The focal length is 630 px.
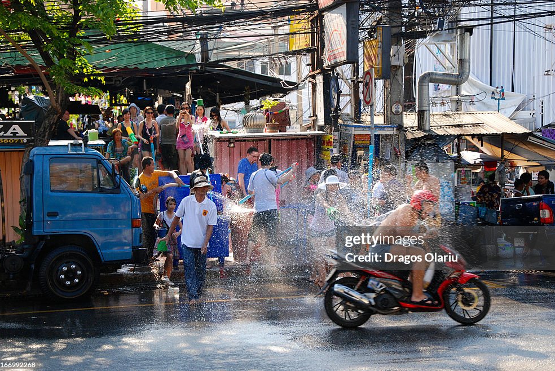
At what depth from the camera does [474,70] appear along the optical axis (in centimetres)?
3300

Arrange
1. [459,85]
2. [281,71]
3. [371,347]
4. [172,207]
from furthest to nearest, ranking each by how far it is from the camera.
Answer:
[281,71]
[459,85]
[172,207]
[371,347]

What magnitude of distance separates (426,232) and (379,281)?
0.83 m

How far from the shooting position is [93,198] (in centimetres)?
997

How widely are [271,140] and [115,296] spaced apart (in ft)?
23.2

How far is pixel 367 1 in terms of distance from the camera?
1619 centimetres

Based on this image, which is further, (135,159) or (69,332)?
(135,159)

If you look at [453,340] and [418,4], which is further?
[418,4]

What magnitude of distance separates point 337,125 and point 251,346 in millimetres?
10554

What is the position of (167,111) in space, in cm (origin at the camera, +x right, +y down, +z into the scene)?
(-265, -180, 1521)

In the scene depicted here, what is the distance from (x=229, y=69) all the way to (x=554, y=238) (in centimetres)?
1070

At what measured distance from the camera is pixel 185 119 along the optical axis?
15130 millimetres

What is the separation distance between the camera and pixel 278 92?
22.1 m

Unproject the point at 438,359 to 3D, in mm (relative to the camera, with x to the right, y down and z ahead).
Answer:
(1587, 1715, 6190)

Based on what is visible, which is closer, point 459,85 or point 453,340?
point 453,340

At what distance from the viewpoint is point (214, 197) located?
38.5 ft

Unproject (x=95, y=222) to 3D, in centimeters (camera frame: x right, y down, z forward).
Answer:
(-289, 58, 995)

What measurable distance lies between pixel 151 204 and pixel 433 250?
619 centimetres

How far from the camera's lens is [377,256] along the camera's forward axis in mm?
7560

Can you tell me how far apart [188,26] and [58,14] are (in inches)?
147

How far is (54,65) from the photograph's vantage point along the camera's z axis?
12.0 meters

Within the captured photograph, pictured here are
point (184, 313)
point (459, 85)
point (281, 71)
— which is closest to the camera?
point (184, 313)

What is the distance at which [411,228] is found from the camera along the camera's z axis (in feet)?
24.8
